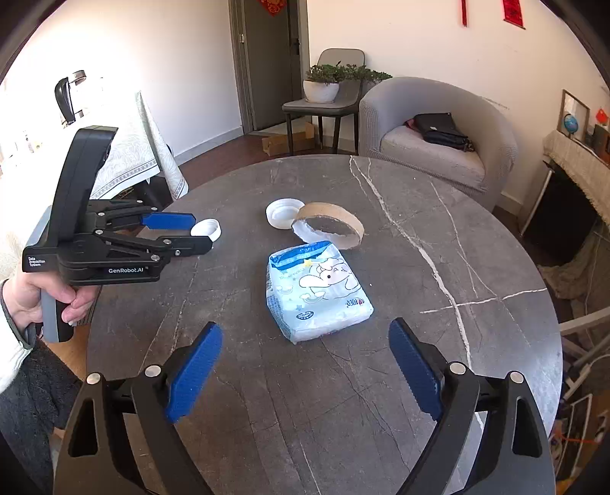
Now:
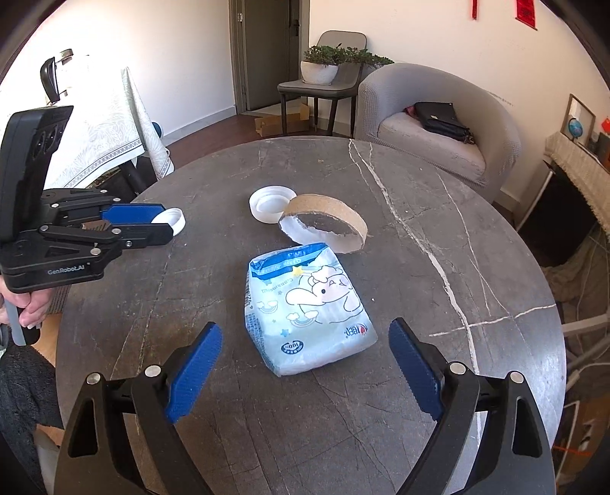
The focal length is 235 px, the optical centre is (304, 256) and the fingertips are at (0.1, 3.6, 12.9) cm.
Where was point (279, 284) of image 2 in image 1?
[293, 273]
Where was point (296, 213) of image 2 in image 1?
[305, 218]
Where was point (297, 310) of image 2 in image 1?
[308, 291]
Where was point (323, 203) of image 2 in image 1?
[327, 209]
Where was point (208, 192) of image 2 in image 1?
[228, 206]
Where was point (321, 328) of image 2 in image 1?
[327, 302]
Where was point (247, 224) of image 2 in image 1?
[264, 230]
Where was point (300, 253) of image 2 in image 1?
[310, 249]
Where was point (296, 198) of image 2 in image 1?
[304, 206]
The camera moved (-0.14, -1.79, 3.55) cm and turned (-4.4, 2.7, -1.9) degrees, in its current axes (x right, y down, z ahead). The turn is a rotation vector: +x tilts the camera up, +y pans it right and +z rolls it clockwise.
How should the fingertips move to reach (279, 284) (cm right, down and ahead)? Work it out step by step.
In image 1: (293, 273)
Lens distortion: small
Without the rotation = (293, 273) rotated by (4.4, -2.7, 1.9) degrees = (282, 254)
Parallax in y = 254 − 284 = -30 px
Pixels from centre = 254 − 256 = -2 px
Depth = (focal length × move down − pixels from centre × move ahead) ÷ parallax = (235 × (-1.79) − (-2) × 3.55) ÷ (-30) = (-420.65 − (-7.1)) ÷ (-30) = -413.55 ÷ (-30) = 13.8 cm
Right of the camera = (x − centre x) × depth ÷ focal length = (279 − 304) × 13.8 ÷ 235 = -1.5 cm
Down from the camera = (y − centre y) × depth ÷ focal length = (284 − 256) × 13.8 ÷ 235 = 1.6 cm
From the fingertips = (right, down, depth) − fingertips = (-1.5, 1.6, 13.8) − (0.1, 3.6, 12.9) = (-1.6, -2.0, 0.9) cm
If I closed now, would that point be between the fingertips? maybe
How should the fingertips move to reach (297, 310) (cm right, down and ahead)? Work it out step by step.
In image 1: (308, 291)
Lens distortion: small
Without the rotation = (308, 291) rotated by (4.4, -2.7, 1.9) degrees = (296, 273)
Parallax in y = 273 − 310 = -37 px
Pixels from centre = 273 − 256 = 17 px
Depth = (focal length × move down − pixels from centre × move ahead) ÷ parallax = (235 × (-1.79) − 17 × 3.55) ÷ (-37) = (-420.65 − 60.35) ÷ (-37) = -481 ÷ (-37) = 13.0 cm
Right of the camera = (x − centre x) × depth ÷ focal length = (297 − 304) × 13.0 ÷ 235 = -0.4 cm
Down from the camera = (y − centre y) × depth ÷ focal length = (310 − 256) × 13.0 ÷ 235 = 3.0 cm
From the fingertips = (right, down, depth) − fingertips = (-0.4, 3.0, 13.0) − (0.1, 3.6, 12.9) = (-0.5, -0.6, 0.1) cm
If I closed now, would that point be between the fingertips? yes
